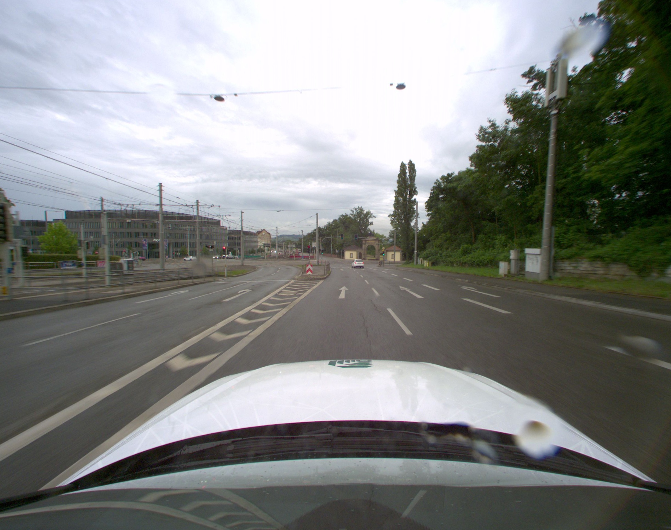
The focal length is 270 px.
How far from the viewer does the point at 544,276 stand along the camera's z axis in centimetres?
1392

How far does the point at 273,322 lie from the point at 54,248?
163ft

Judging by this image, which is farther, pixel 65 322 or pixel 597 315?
pixel 65 322

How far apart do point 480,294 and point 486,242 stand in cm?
1773

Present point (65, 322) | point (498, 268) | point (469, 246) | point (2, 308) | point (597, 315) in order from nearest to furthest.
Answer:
point (597, 315), point (65, 322), point (2, 308), point (498, 268), point (469, 246)

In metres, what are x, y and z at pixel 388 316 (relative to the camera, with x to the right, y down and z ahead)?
(1.44, 1.38, 7.12)

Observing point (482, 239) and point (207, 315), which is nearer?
point (207, 315)

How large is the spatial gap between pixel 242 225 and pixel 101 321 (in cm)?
4760

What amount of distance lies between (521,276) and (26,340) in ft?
69.8

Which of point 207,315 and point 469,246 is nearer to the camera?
point 207,315

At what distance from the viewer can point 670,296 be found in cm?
804

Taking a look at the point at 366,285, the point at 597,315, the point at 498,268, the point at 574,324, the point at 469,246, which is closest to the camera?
the point at 574,324

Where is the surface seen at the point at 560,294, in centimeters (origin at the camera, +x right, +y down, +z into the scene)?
(873, 110, 991)

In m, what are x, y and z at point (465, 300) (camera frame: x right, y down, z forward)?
(4.92, 1.30, 9.83)

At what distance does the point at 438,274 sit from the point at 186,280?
21.2 m

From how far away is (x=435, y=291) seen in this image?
12.8 m

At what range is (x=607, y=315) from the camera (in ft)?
22.2

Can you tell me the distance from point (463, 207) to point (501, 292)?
877 inches

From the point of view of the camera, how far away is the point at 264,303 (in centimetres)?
989

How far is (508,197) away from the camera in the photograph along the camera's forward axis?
20.8 m

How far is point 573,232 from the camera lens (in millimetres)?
16546

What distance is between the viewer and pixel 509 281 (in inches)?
611

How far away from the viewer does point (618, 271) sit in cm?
1153
